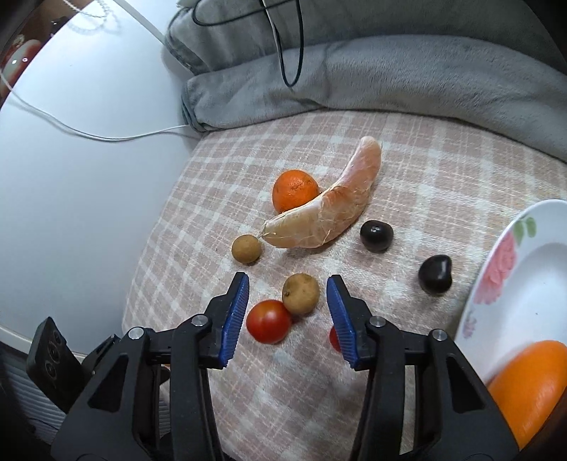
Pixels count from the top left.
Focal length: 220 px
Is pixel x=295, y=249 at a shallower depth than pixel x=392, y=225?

nope

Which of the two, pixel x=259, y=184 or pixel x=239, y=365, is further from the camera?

pixel x=259, y=184

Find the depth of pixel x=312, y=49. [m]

0.183

